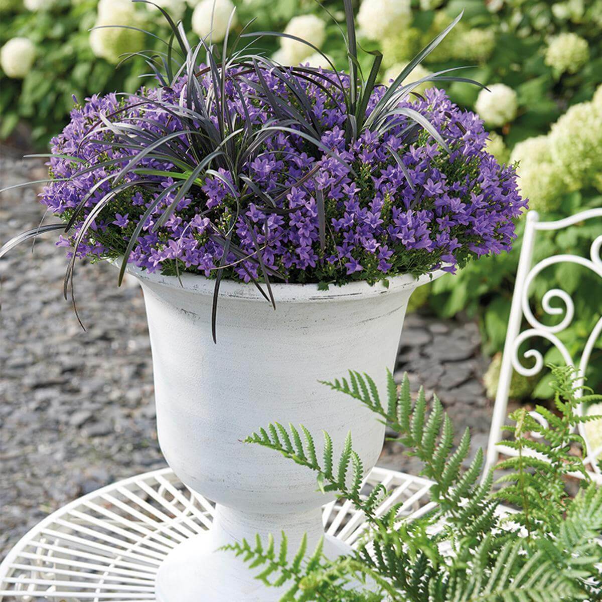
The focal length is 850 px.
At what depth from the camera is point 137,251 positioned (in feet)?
3.75

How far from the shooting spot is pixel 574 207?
2.60 meters

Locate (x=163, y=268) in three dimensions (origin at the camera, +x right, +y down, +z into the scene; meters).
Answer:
(-0.19, -0.04, 1.15)

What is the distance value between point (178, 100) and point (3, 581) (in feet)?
2.68

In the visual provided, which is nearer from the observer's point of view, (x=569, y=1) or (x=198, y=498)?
(x=198, y=498)

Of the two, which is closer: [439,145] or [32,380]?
[439,145]

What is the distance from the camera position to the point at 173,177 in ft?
3.89

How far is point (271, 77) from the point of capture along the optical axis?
1298 mm

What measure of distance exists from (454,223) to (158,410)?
1.92 feet

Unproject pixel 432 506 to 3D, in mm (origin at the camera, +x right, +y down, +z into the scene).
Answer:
(271, 426, 1751)

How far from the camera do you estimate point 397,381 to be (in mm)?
2971

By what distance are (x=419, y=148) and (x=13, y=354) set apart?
2.36m

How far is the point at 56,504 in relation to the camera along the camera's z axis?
242 cm

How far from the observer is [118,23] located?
389 cm

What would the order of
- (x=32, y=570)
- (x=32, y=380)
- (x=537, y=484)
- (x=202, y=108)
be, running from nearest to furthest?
(x=537, y=484), (x=202, y=108), (x=32, y=570), (x=32, y=380)

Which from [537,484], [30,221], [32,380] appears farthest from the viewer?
[30,221]

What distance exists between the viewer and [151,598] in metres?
1.40

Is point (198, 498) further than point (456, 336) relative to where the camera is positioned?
No

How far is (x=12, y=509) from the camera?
94.0 inches

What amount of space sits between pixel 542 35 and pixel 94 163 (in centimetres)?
272

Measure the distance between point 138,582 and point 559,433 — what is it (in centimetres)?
79

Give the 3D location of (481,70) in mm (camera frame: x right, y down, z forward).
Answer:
(668, -854, 3137)

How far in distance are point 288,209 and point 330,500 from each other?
1.88ft
